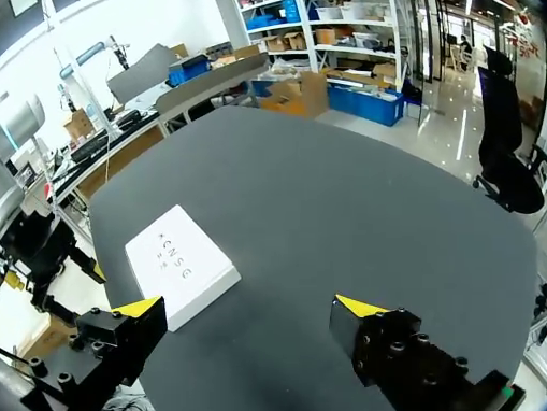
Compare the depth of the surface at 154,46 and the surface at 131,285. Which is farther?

The surface at 154,46

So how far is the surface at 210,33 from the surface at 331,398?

4.02m

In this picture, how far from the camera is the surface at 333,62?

2.72m

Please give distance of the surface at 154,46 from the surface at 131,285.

3.45m

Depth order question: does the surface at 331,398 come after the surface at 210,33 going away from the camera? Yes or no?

No

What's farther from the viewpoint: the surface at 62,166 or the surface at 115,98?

The surface at 115,98

